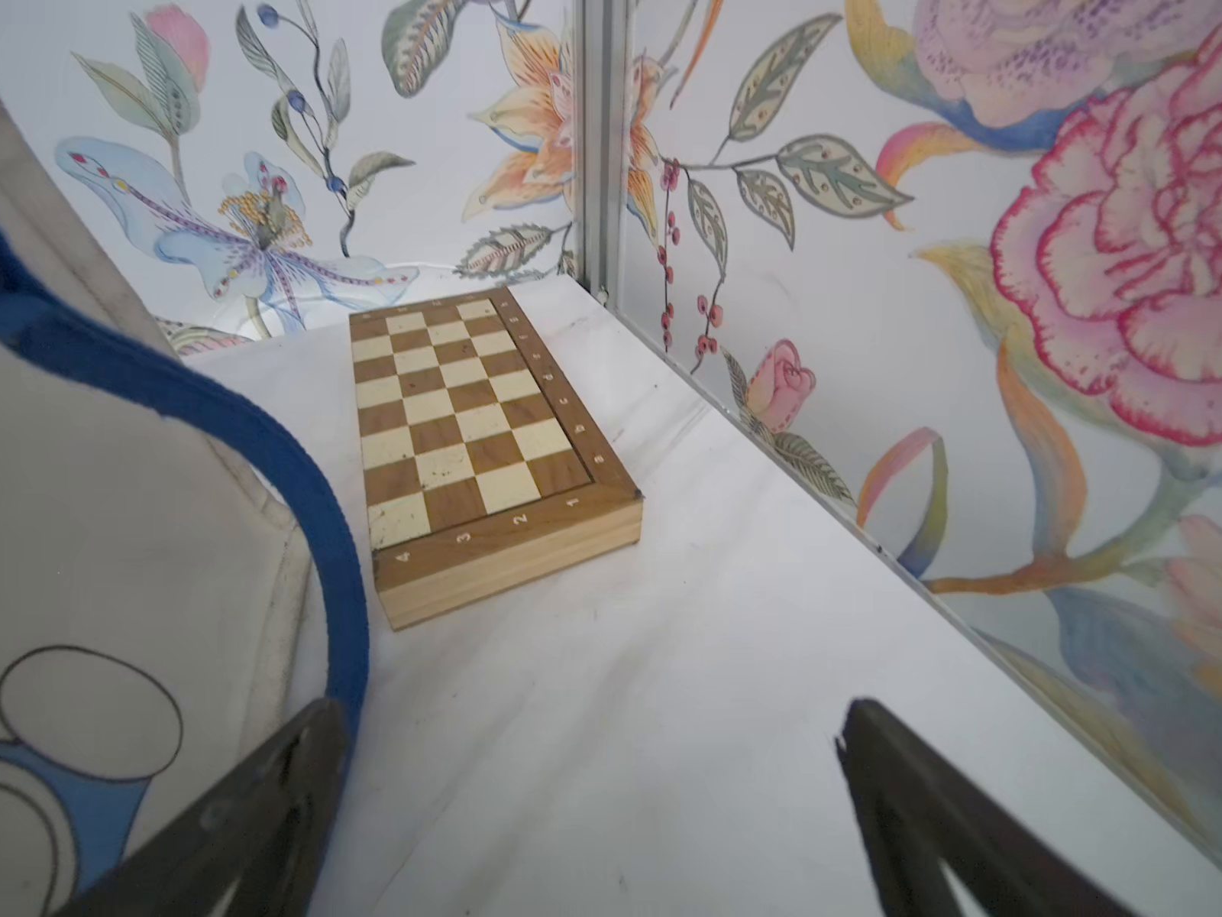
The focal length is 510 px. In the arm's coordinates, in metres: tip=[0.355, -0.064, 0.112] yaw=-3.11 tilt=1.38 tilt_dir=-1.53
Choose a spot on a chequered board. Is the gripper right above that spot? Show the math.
Chequered board: at (467, 447)
Going straight down, the gripper lands at: (594, 897)
Gap right in the picture ≈ -0.067 m
Gap up in the picture ≈ 0.161 m
Picture right, in the arm's axes = (cos(yaw), sin(yaw)) = (cos(-3.11), sin(-3.11)) = (-1.000, -0.032)
Picture up, in the arm's axes = (-sin(yaw), cos(yaw)) = (0.032, -1.000)
Move = gap right × picture right + gap up × picture up = -0.067 × (-1.000, -0.032) + 0.161 × (0.032, -1.000) = (0.072, -0.159) m
Target = tip + move = (0.355, -0.064) + (0.072, -0.159) = (0.427, -0.223) m
Length of the move = √(0.072² + (-0.159)²) = 0.175 m
Lined up (within 0.02 m)? 0.175 ≥ 0.02, so no
